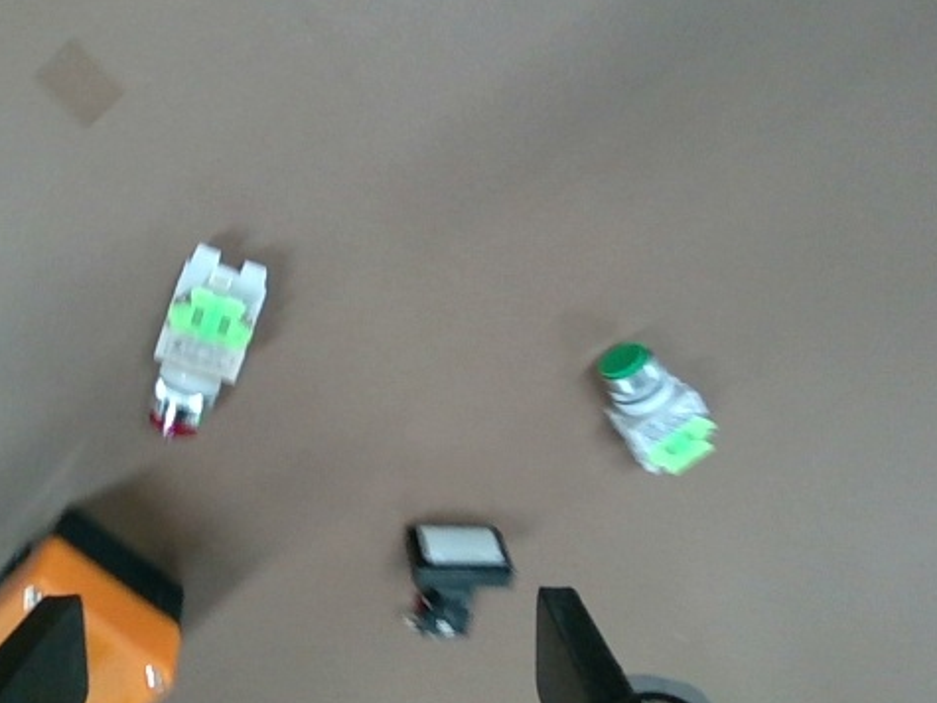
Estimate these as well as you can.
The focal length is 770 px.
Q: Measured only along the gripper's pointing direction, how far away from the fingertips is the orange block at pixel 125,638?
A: The orange block at pixel 125,638: 5.9 inches.
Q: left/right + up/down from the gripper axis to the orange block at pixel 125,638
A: You'd move 3.6 inches to the left and 3.4 inches down.
